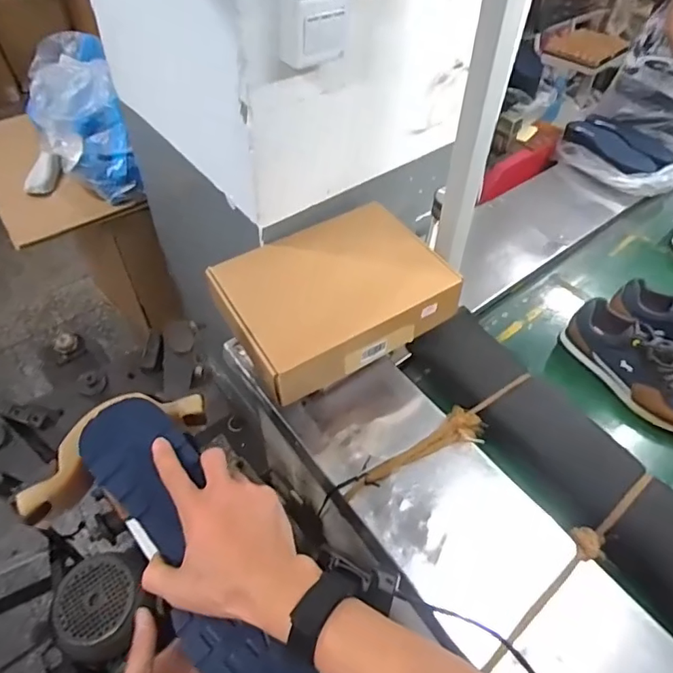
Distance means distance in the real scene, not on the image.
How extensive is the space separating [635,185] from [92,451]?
143.4 cm

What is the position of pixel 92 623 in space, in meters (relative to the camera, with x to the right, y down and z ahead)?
(-0.423, 0.488, 0.896)

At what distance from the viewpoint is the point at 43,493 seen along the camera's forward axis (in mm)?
480

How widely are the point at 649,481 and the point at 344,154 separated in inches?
28.36

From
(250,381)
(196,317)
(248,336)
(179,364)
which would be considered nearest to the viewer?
(179,364)

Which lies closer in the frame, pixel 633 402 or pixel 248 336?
pixel 248 336

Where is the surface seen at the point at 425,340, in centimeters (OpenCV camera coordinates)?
(17.9, 0.4, 101.6)

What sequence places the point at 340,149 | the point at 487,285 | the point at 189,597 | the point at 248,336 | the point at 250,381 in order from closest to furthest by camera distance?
the point at 189,597
the point at 248,336
the point at 340,149
the point at 250,381
the point at 487,285

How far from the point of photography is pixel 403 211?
1121 mm

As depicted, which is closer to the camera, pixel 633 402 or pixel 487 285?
pixel 633 402

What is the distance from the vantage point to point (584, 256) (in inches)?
49.85

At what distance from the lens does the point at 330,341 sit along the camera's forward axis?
757mm

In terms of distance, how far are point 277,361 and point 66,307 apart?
1.733m

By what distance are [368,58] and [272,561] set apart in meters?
0.727

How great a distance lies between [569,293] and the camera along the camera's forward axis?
3.931 ft

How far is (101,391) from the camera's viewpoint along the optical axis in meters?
0.577

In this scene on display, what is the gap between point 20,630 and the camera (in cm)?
129.4

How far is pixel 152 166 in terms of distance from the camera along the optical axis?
1.385 meters

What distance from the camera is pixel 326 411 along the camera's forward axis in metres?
0.932

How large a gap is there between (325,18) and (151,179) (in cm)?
93.4

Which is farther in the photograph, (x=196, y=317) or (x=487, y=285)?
(x=196, y=317)

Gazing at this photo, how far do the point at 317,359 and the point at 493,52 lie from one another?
490mm

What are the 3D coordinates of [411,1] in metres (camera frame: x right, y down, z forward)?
(0.117, -0.530, 0.748)
